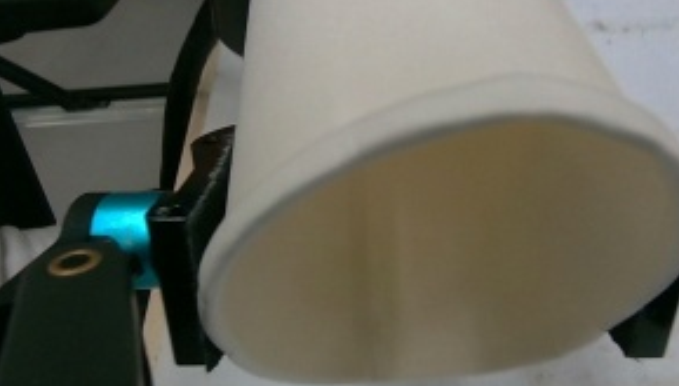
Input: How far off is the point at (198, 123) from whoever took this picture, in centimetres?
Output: 31.7 centimetres
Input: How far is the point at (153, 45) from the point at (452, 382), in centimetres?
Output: 143.0 centimetres
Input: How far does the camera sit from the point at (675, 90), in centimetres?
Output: 29.7 centimetres
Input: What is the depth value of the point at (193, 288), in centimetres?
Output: 8.2 centimetres
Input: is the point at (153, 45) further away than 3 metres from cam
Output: no
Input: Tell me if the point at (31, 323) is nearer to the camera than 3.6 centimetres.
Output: no
